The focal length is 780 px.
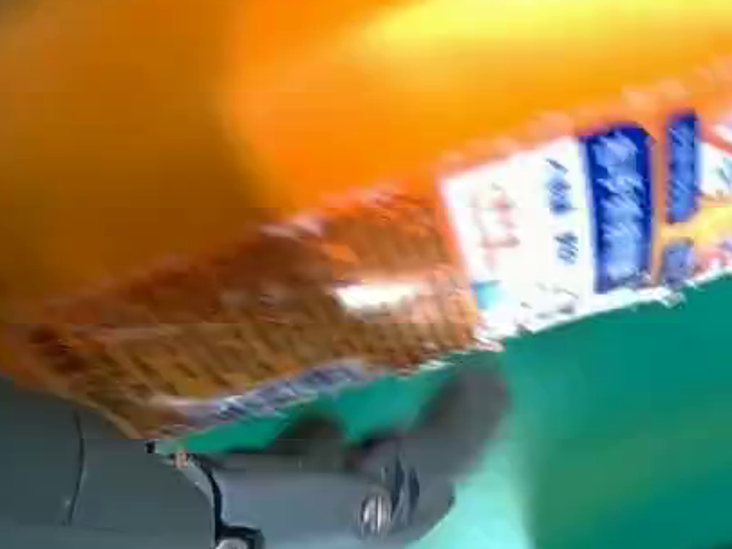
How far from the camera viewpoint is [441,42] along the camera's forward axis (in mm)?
112

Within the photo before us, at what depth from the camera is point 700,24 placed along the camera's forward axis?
0.372 ft

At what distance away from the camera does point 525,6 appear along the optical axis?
11.3 cm

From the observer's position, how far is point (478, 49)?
0.113 metres

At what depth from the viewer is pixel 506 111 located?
0.380 ft

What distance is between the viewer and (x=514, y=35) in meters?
0.113

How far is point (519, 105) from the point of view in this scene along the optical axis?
0.116 metres

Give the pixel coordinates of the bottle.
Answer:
(454, 103)
